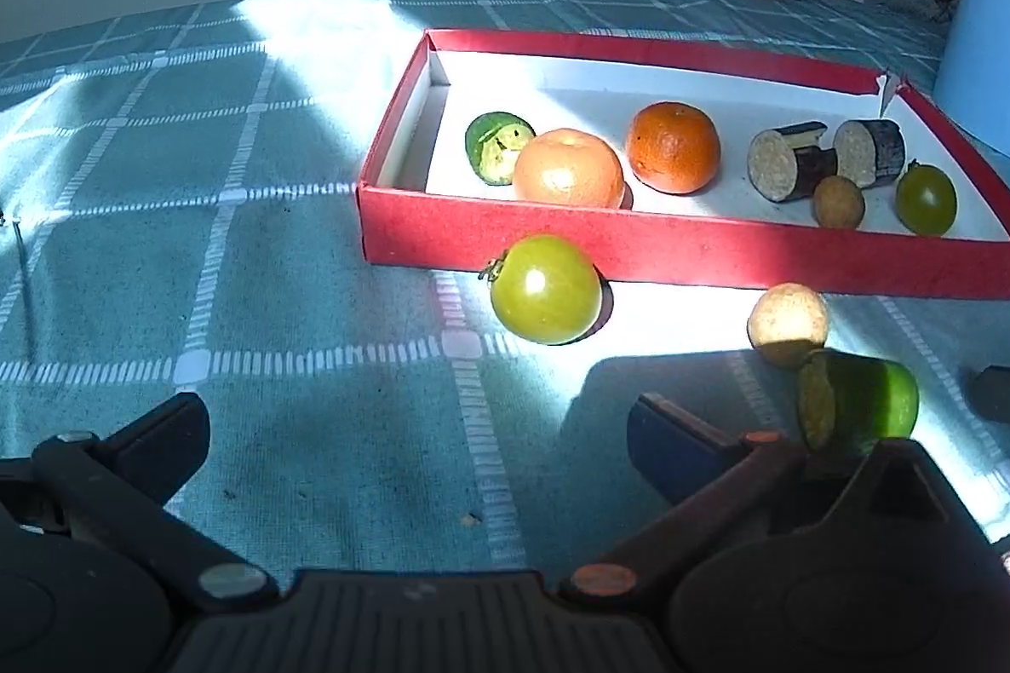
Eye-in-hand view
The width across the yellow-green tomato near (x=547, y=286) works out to 3.3cm.
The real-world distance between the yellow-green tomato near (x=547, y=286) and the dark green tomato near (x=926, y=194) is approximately 20.8cm.
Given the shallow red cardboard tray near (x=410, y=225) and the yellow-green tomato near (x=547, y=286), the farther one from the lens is the shallow red cardboard tray.
